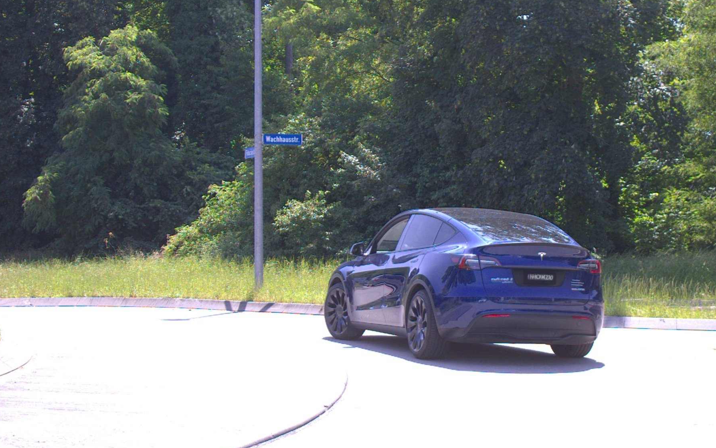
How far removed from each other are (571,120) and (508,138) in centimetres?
162

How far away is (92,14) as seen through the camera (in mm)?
55531

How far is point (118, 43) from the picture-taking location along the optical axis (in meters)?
50.3

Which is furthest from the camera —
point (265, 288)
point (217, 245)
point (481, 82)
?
point (217, 245)

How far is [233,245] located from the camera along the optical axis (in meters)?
38.3

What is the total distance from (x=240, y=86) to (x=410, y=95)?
631 inches

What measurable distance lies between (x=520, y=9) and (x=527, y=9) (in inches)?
18.4

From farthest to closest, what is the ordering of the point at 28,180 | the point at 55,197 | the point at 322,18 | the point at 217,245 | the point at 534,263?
the point at 28,180 > the point at 55,197 > the point at 322,18 > the point at 217,245 > the point at 534,263

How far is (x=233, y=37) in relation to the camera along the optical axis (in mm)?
52971

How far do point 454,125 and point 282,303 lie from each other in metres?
12.5

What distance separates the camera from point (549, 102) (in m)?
34.5

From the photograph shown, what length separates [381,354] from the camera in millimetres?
15018

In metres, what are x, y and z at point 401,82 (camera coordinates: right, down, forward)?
(1.37, -4.39, 43.09)

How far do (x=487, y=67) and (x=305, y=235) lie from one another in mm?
6427

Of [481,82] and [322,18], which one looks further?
[322,18]

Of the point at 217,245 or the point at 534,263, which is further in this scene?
the point at 217,245

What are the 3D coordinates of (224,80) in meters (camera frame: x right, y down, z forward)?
(-5.39, -5.73, 55.40)

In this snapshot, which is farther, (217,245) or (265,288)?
(217,245)

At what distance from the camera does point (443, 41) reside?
35248mm

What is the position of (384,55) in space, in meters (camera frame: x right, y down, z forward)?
(0.77, -4.89, 40.21)

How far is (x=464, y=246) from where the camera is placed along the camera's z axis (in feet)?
45.8

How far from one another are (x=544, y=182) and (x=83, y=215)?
21.2 metres

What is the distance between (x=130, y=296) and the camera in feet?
86.3
